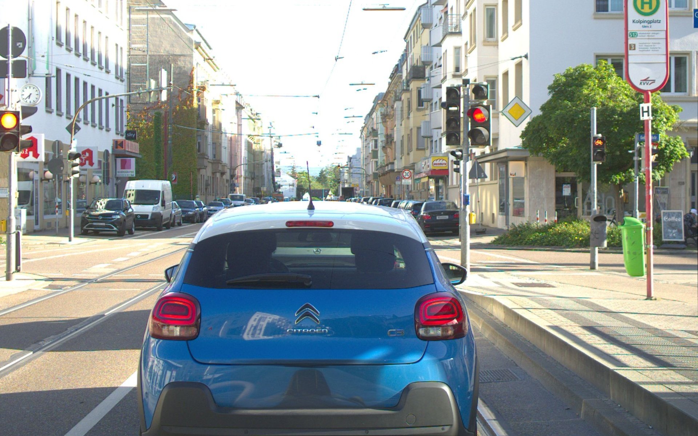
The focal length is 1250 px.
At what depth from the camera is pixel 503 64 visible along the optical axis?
186 ft

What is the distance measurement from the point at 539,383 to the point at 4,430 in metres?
4.38

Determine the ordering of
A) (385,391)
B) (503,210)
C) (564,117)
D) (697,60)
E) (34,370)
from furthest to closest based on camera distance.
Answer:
(503,210) → (697,60) → (564,117) → (34,370) → (385,391)

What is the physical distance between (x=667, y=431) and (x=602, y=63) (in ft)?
139

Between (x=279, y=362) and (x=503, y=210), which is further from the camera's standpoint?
(x=503, y=210)

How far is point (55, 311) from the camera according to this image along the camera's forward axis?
54.7 feet

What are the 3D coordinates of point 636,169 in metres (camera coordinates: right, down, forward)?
(9.24, -1.38, 39.69)

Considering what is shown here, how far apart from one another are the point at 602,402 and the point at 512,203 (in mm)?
48056

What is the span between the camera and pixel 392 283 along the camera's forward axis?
603 centimetres

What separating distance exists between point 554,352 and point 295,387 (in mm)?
5675

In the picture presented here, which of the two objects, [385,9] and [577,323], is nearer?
[577,323]

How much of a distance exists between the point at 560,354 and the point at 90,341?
524 centimetres

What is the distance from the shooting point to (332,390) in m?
5.84

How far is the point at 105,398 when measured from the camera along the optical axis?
9283 mm

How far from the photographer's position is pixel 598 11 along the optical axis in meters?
48.1

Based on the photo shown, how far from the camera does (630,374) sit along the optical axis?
8460mm

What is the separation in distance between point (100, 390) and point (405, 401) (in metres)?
4.61

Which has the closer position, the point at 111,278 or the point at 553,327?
the point at 553,327

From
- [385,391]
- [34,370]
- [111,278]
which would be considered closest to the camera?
[385,391]

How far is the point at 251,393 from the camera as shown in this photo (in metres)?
5.82

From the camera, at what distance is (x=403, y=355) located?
5.86 meters

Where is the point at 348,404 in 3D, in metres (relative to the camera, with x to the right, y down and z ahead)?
(0.01, 0.88, 5.81)

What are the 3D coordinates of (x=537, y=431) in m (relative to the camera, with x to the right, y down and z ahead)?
(1.27, 1.44, 8.28)
